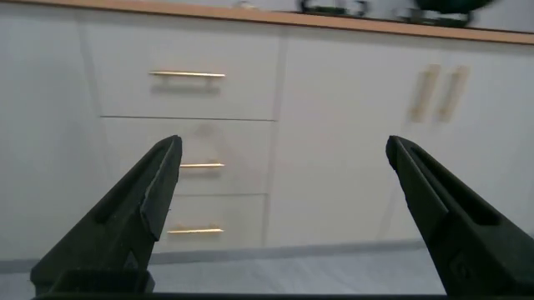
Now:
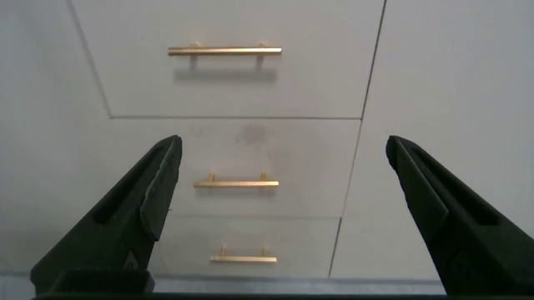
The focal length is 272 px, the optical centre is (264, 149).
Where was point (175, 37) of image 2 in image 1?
[156, 65]
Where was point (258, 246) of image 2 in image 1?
[207, 221]
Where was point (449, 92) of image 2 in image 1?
[324, 104]
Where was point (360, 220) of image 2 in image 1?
[281, 195]
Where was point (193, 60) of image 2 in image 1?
[165, 79]
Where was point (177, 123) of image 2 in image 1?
[152, 122]
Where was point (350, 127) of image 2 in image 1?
[267, 125]
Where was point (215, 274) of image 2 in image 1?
[171, 253]
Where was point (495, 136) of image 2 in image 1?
[355, 132]
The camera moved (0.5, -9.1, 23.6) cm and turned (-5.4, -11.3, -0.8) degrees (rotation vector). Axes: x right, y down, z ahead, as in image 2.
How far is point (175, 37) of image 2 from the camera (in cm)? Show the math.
Match in image 1: (156, 65)
Lens distortion: small
Without the rotation = (156, 65) rotated by (5.4, 11.3, 0.8) degrees = (213, 40)
Shift in x = 213 − 175 = 38 px
Pixels from centre = 213 − 264 = -51 px
Depth = (focal length × move right − pixels from centre × move ahead) / shift = (272 × 0.5 − (-51) × 23.6) / 38 = (136 − (-1203.6)) / 38 = 1339.6 / 38 = 35.3 cm
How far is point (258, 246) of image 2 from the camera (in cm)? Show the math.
Match in image 1: (207, 221)
Lens distortion: small
Without the rotation = (207, 221) rotated by (5.4, 11.3, 0.8) degrees = (261, 192)
Shift in y = 192 − 246 = -54 px
Pixels from centre = 192 − 149 = 43 px
Depth = (focal length × move down − pixels from centre × move ahead) / shift = (272 × (-9.1) − 43 × 23.6) / (-54) = (-2475.2 − 1014.8) / (-54) = -3490 / (-54) = 64.6 cm
